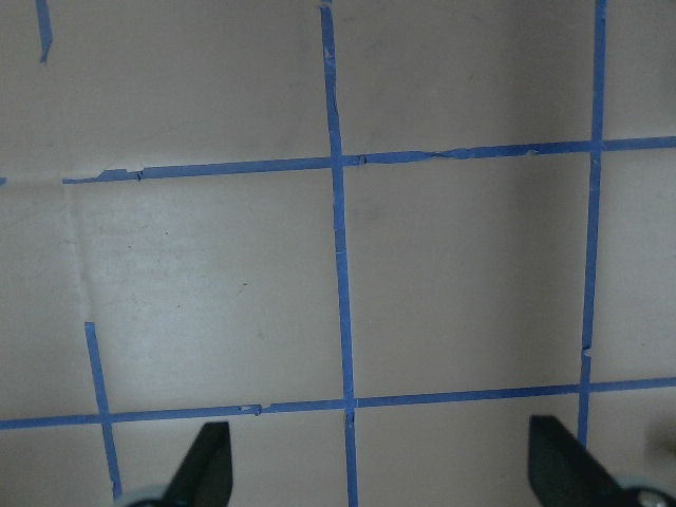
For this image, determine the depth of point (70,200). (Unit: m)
0.453 metres
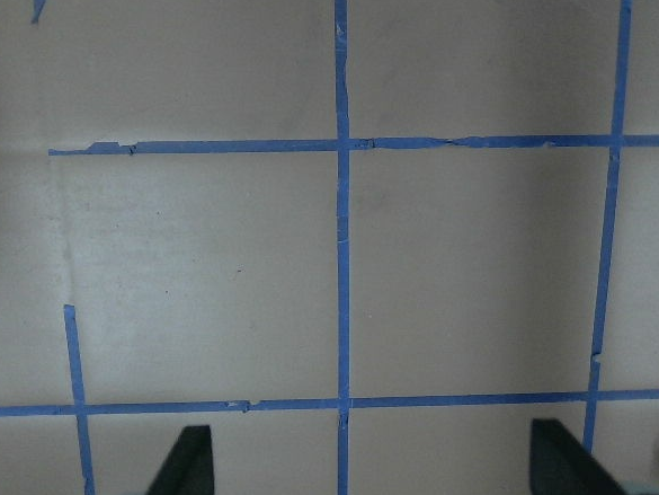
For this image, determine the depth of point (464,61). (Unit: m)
0.442 metres
